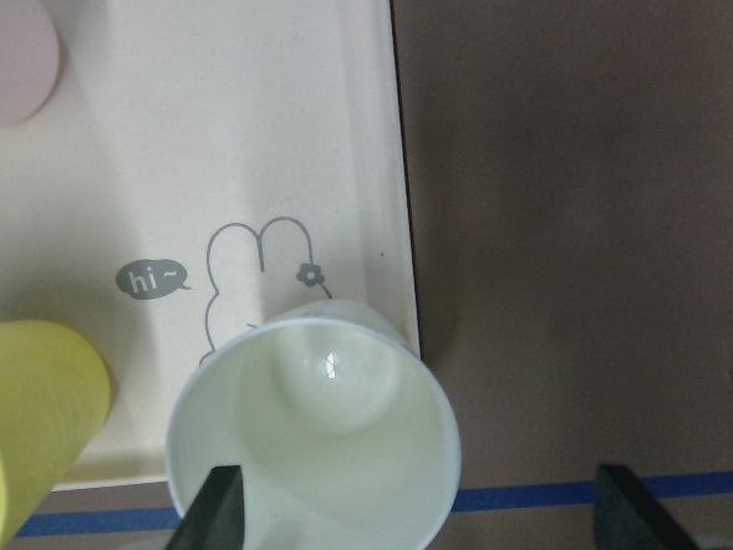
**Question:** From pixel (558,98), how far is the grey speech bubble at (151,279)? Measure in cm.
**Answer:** About 17.3 cm, straight-line.

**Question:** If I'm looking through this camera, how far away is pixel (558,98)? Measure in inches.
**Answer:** Around 8.6 in.

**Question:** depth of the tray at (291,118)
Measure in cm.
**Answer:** I'd say 22.0 cm.

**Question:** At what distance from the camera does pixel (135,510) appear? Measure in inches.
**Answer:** That's 9.7 in.

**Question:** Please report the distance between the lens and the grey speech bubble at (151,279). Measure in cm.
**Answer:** It's 23.1 cm away.

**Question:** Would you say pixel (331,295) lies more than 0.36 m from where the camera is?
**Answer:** no

